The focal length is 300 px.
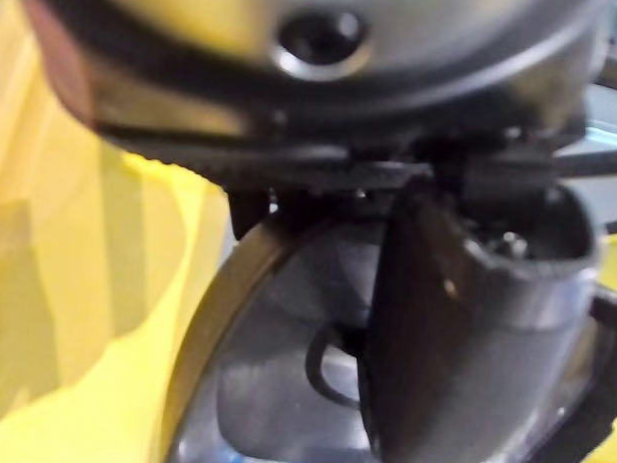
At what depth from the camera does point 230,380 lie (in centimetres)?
9.9

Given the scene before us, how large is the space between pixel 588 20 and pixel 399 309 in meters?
0.052

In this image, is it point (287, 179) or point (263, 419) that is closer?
point (287, 179)

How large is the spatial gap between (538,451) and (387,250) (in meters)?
0.184

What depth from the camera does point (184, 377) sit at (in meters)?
0.085

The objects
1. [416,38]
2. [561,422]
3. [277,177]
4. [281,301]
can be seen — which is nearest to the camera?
[416,38]

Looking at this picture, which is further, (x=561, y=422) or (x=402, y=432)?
(x=561, y=422)

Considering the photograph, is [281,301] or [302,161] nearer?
[302,161]

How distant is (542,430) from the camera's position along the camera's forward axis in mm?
154

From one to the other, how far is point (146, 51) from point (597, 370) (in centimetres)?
19.5

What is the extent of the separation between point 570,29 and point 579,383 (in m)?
0.171

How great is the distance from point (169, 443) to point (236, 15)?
102 mm

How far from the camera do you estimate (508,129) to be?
5.0cm

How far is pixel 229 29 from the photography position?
44mm

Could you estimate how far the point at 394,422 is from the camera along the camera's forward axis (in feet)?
0.224

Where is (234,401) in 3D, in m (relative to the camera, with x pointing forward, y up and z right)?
(0.102, -0.059, -0.025)

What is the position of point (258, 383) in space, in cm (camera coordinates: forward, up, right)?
(10.2, -5.3, -1.7)

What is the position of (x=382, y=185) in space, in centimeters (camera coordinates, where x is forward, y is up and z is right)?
(7.0, 1.1, 1.7)

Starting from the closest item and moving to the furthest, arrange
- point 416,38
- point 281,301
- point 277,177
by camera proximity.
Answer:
point 416,38 < point 277,177 < point 281,301

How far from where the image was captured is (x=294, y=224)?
3.41 inches

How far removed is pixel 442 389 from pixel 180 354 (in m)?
0.075

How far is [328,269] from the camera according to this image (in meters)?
0.091

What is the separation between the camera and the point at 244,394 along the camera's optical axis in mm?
102
